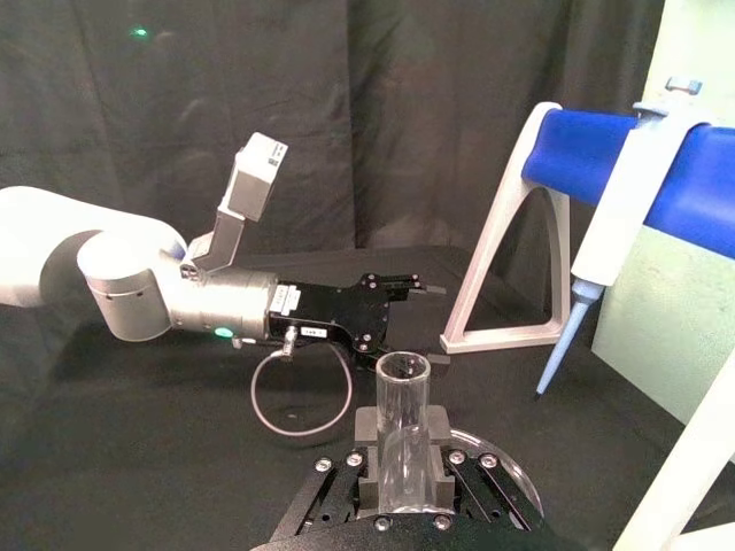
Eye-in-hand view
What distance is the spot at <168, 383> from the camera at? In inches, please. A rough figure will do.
18 inches.
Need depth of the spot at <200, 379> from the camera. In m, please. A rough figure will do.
0.47 meters.
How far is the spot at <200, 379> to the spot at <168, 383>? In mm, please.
31 millimeters.
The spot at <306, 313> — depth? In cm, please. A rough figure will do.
37 centimeters.
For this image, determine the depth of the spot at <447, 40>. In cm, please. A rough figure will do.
72 centimeters.
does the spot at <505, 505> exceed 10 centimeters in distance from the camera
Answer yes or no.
Yes.
